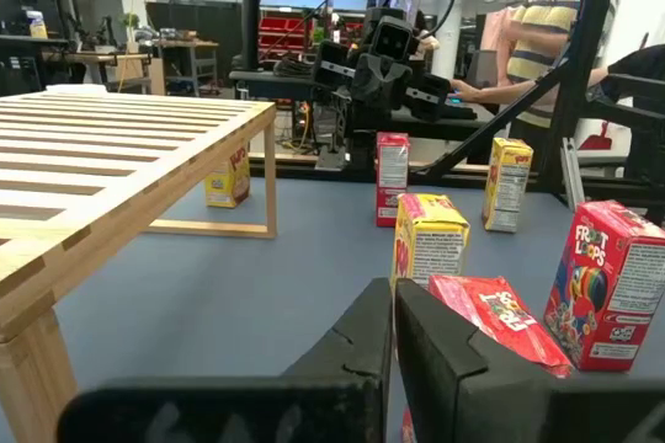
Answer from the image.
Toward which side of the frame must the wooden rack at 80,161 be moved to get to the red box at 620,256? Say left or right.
right
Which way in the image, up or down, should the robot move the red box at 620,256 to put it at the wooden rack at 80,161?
up
